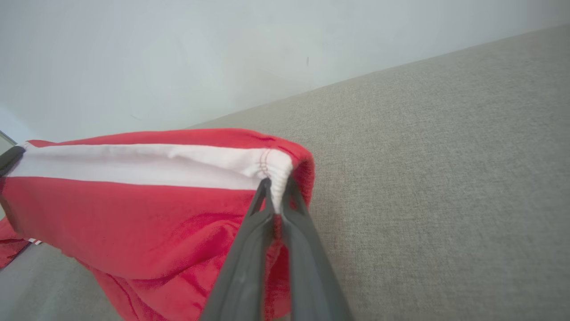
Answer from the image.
Which one's further back, pixel (481, 61) or pixel (279, 73)?
Pixel (279, 73)
How far away from the viewer does pixel (163, 70) sit? (in centimetres)
53 cm
Which object has the greater depth, pixel (153, 100) or pixel (450, 267)?
Pixel (153, 100)
Could you estimate how far pixel (422, 44) is from the camera? (in centimetres)
39 cm
Report the depth value at pixel (149, 69). (in centimetres)
54 cm
Please give distance of pixel (163, 70) from pixel (422, 44). (in centimetres)
57 cm
Between pixel (149, 69) and pixel (279, 73), how far is it? (in centimetres)
33 cm
